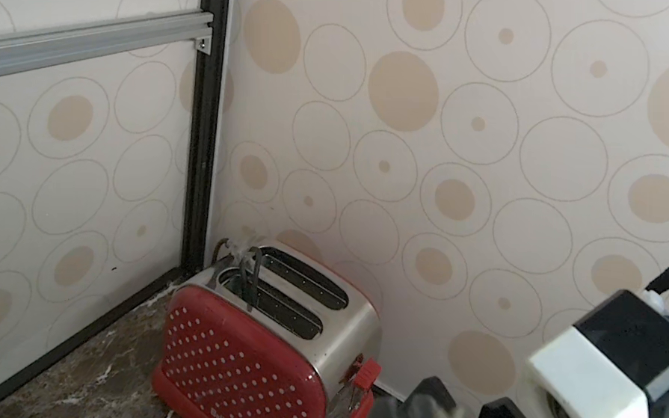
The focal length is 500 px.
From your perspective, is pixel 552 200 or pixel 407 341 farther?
pixel 407 341

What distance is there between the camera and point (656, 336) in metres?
0.146

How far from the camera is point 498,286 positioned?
2.305ft

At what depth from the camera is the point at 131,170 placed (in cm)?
80.4

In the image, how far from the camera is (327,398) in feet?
1.997

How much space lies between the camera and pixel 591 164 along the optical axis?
1.863 ft

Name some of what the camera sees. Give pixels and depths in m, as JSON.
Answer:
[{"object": "red polka-dot toaster", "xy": [264, 374], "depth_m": 0.619}]

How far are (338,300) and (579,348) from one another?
535 millimetres

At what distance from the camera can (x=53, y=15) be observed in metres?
0.592

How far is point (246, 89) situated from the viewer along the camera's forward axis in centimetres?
81.2

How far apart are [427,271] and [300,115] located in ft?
0.965

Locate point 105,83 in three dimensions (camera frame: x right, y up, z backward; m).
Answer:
(-0.297, 0.160, -0.694)

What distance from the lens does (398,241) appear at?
0.767 metres

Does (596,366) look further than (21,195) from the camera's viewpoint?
No

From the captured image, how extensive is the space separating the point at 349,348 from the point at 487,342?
0.764 feet

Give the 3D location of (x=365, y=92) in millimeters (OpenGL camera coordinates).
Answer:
(47, 156, -696)

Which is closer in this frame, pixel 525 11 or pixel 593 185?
pixel 525 11

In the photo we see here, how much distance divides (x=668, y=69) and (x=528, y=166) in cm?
19.1
